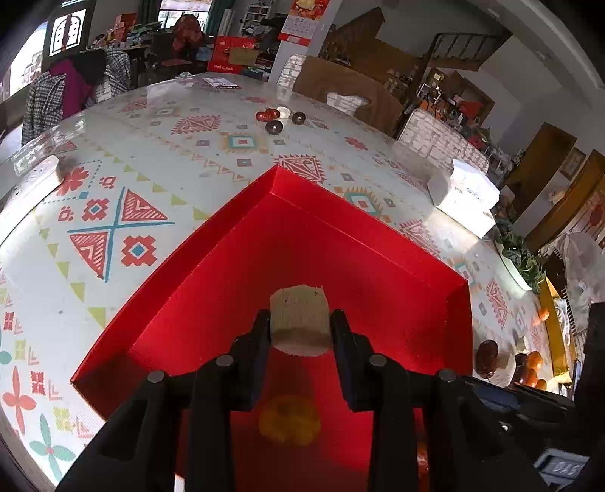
**hey which is further back, the pale cylindrical chunk at <299, 320> or the red tray at <212, 242>**
the red tray

**Straight-line distance, the small orange fruit at <289, 418> to the pale cylindrical chunk at <299, 320>? Use m.**
about 0.052 m

**between the small orange fruit at <289, 418> and point <167, 204> which is further from camera**
point <167, 204>

**What's the depth to point <468, 117>? Use m.**
about 2.018 m

**Depth to point <394, 87>, please. Use m.**
about 2.479 m

